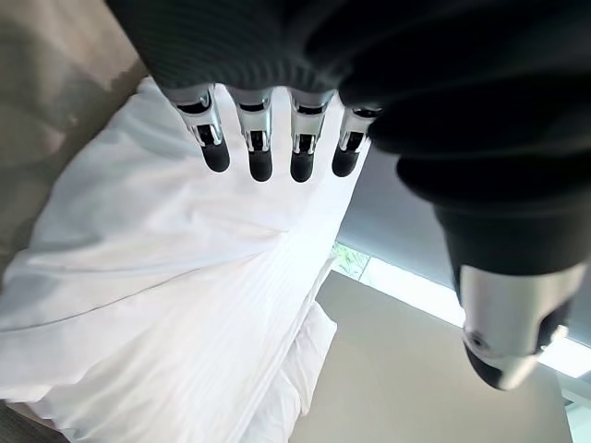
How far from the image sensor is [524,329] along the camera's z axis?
0.297 ft

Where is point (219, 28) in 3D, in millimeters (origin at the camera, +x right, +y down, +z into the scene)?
(-17, -43, 59)

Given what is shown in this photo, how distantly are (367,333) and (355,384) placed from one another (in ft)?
0.849

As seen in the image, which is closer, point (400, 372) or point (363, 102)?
point (363, 102)

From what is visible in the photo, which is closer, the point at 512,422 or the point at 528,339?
the point at 528,339

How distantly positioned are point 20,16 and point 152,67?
0.550 feet

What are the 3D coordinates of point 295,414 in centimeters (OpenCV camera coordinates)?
(-2.3, 68.0, 111.5)

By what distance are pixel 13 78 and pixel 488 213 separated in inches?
10.14

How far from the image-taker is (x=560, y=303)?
84 millimetres

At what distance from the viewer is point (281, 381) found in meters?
1.160

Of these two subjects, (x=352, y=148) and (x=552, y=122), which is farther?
(x=352, y=148)

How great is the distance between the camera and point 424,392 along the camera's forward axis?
134.3 centimetres

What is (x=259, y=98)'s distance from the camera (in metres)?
0.114

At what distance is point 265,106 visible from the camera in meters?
0.131

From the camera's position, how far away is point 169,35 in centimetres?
6.3

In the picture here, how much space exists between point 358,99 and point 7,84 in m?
0.225

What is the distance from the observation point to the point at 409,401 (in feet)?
4.275
